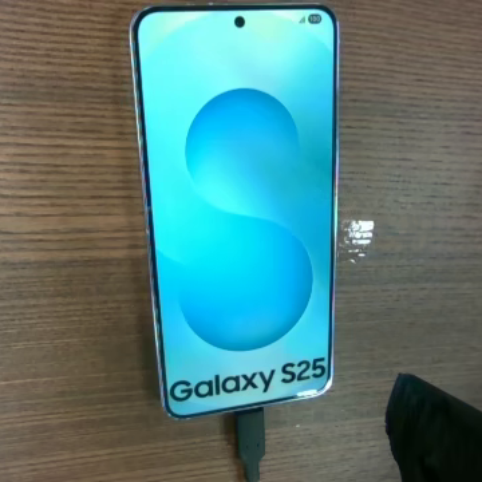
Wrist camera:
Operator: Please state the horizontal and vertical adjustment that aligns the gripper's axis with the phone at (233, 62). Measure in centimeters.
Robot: 1.6 cm to the right, 6.3 cm up.
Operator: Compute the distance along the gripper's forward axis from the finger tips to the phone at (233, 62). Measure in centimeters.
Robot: 8.2 cm.
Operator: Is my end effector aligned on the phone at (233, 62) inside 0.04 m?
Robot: No.
